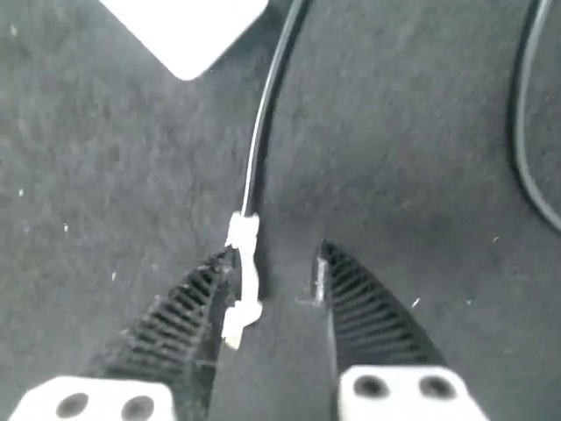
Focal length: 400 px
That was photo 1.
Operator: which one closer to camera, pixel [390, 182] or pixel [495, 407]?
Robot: Pixel [390, 182].
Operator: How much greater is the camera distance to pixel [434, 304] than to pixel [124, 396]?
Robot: 7.5 centimeters.
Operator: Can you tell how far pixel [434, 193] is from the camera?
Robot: 12.9 centimeters.
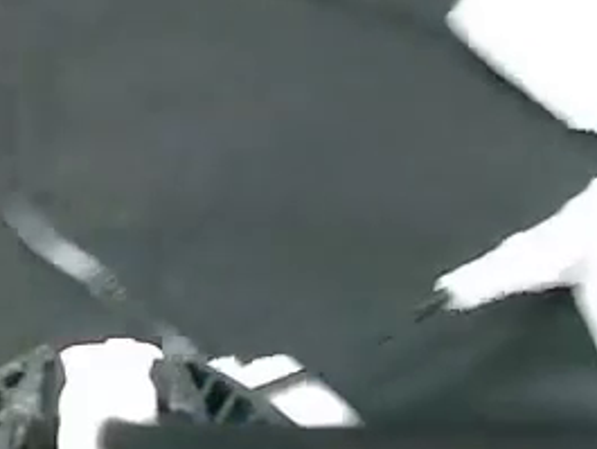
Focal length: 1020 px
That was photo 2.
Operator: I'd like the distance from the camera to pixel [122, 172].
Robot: 26.3 centimeters.
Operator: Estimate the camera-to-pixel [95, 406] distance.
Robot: 11.8 centimeters.
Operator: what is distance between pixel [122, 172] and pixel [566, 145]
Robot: 11.5 centimeters.
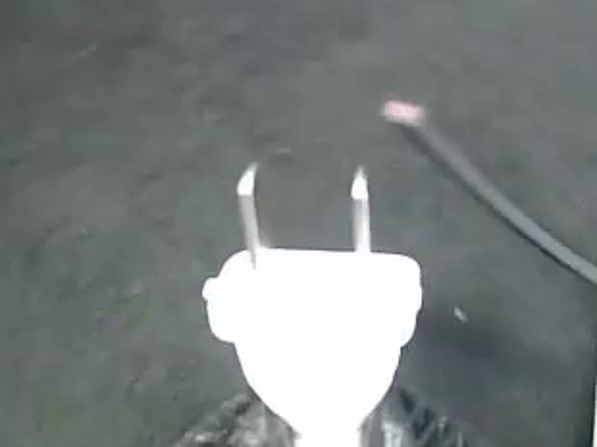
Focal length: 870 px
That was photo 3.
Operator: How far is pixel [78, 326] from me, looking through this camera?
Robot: 15.8 centimeters.
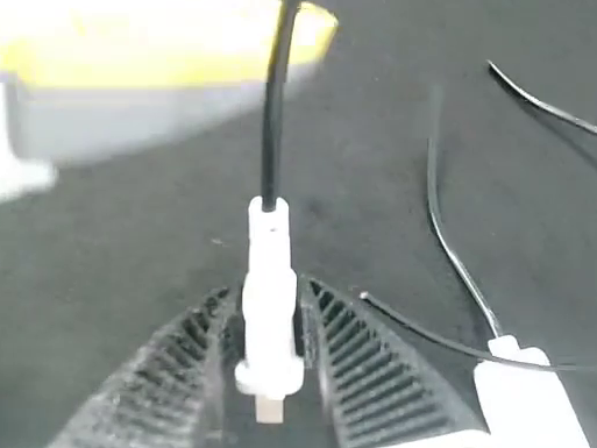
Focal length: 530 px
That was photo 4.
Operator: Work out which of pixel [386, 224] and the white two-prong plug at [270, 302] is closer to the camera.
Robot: The white two-prong plug at [270, 302].
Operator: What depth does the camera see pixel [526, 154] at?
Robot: 28.3 centimeters.
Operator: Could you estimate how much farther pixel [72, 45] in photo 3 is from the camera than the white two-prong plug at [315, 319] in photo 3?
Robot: 3.9 centimeters.
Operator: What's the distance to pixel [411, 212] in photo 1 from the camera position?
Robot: 13.2 centimeters.
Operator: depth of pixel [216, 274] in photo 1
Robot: 11.4 centimeters.
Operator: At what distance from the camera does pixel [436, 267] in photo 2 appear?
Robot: 25.5 centimeters.
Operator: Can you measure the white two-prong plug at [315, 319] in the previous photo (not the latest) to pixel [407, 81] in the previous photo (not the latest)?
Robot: 6.1 centimeters.
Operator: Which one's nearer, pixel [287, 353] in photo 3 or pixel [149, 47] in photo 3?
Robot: Pixel [287, 353] in photo 3.
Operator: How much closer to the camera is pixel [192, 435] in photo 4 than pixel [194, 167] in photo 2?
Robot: 18.2 centimeters.
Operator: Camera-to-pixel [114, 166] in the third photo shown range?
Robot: 15.5 centimeters.
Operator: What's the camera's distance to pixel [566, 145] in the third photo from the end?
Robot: 27.6 centimeters.
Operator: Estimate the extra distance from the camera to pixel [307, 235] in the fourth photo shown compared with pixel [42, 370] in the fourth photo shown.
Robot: 3.9 centimeters.
